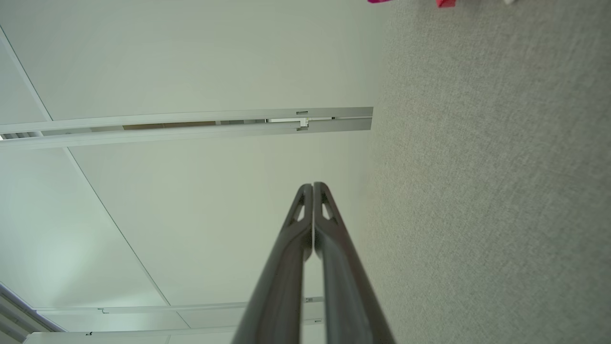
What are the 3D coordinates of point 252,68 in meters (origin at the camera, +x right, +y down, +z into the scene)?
(-0.145, -0.282, 0.649)

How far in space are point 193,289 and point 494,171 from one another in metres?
1.375

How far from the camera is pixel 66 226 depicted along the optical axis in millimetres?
933

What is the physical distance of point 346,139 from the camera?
77.2 cm

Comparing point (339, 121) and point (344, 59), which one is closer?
point (344, 59)

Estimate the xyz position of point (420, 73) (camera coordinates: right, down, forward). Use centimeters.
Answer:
(11.6, -9.8, 23.6)

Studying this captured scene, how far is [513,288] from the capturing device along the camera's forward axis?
14.3cm

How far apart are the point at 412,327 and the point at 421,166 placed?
193 millimetres

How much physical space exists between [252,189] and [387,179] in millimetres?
618

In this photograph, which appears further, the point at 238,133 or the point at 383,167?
the point at 238,133

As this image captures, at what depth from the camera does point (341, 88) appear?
685 mm

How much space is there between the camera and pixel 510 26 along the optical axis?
0.442ft

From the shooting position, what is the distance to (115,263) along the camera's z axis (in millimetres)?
1058

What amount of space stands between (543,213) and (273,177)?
753 mm

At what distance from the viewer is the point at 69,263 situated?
1.056 meters

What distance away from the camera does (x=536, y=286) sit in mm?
129

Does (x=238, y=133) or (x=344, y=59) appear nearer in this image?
(x=344, y=59)

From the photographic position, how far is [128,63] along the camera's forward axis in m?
0.637

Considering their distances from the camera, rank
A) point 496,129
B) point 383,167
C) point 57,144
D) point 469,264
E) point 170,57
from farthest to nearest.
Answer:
point 57,144, point 170,57, point 383,167, point 469,264, point 496,129

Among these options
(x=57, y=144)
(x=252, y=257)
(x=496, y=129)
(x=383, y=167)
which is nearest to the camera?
(x=496, y=129)

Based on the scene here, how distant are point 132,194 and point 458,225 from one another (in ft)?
3.322

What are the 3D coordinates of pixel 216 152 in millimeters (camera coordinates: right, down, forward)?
(-291, -60, 776)

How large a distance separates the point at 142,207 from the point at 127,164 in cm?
19.0
